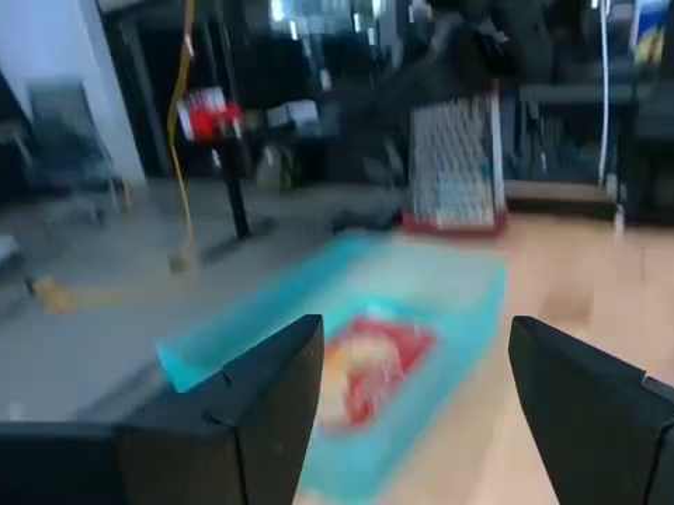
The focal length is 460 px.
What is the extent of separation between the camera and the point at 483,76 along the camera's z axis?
12.66 inches

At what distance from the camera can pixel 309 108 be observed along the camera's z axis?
2.63 metres

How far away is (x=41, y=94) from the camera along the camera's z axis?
397.8 centimetres

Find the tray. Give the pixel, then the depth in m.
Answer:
[412, 407], 0.301 m

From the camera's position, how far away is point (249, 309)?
0.42 m

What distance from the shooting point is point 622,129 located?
0.92 m

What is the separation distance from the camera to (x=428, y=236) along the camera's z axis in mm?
668

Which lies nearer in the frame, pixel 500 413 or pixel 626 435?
pixel 626 435

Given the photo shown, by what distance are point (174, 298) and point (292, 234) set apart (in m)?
0.98

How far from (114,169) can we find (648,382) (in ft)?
16.30

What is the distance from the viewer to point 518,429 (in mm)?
314

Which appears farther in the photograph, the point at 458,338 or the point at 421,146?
the point at 421,146

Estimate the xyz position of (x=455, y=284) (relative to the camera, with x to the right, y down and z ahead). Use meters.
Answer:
(0.119, 0.032, 0.448)

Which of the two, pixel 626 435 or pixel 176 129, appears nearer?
pixel 626 435

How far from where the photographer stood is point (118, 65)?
14.165 ft

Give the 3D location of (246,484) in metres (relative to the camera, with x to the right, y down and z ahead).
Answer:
(-0.012, 0.032, 0.063)

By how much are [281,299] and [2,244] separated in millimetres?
3555

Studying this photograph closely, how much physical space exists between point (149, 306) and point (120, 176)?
2.51 meters
